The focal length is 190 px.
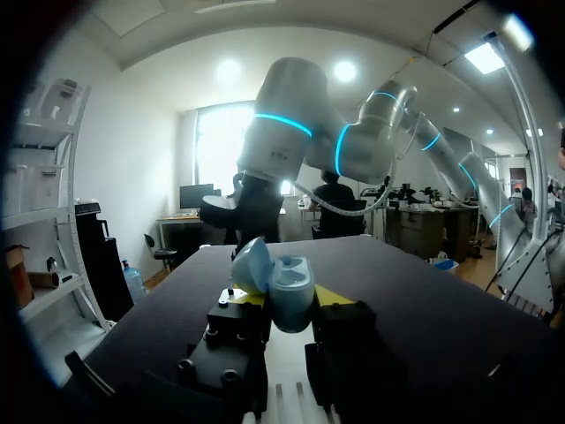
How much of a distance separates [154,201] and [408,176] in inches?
149.87

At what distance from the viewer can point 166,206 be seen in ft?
7.277

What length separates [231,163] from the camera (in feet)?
8.628

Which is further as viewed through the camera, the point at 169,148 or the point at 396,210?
the point at 169,148

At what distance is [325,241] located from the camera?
0.683 metres

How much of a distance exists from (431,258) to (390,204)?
2.754ft

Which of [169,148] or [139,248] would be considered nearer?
[139,248]

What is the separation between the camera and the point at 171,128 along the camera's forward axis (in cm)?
219.3

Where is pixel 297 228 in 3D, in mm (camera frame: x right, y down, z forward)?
(96, 164, 2508)

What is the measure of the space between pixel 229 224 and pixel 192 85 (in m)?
2.644

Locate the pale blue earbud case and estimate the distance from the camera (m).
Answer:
[284, 290], 0.093 m

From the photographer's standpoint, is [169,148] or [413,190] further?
[169,148]

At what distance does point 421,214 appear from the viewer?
4.605 feet

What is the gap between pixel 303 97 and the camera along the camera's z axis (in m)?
0.212

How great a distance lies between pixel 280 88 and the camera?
20.5 cm

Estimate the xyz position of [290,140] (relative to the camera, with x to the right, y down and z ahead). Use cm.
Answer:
(-0.1, -9.9, 22.7)

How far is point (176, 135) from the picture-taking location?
2351mm

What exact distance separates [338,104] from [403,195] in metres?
1.973
